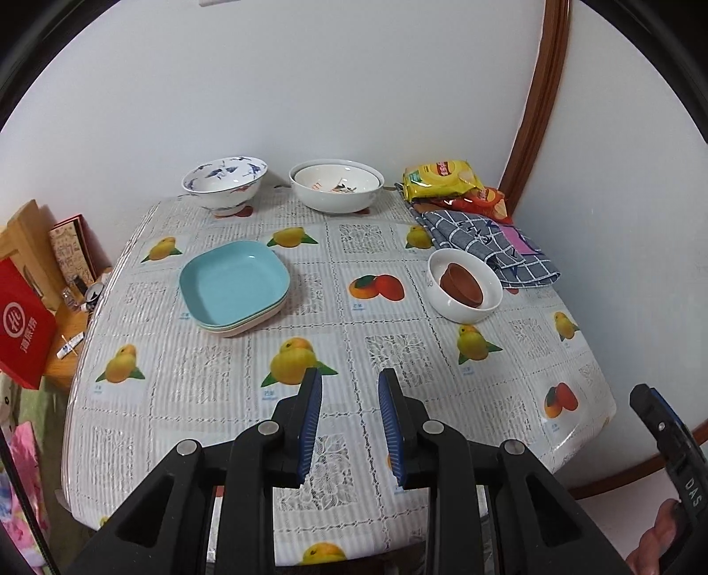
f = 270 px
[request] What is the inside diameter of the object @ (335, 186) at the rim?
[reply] Approx. 19 cm.
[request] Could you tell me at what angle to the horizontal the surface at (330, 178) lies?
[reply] Approx. 51 degrees.
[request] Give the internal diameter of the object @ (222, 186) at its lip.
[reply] Approx. 17 cm.
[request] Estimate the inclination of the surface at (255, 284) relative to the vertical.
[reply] Approx. 84 degrees.
